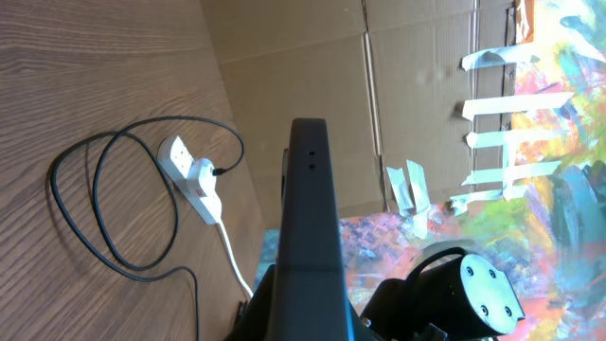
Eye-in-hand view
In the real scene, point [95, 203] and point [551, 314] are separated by 67.1 inches, point to point.
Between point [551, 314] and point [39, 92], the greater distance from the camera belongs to point [551, 314].
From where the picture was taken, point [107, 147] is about 13.9 inches away.
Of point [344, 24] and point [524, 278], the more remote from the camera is point [524, 278].
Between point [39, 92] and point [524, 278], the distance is 61.8 inches.
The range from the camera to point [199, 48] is 30.6 inches.
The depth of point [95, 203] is 13.6 inches.
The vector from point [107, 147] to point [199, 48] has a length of 20.2 inches.
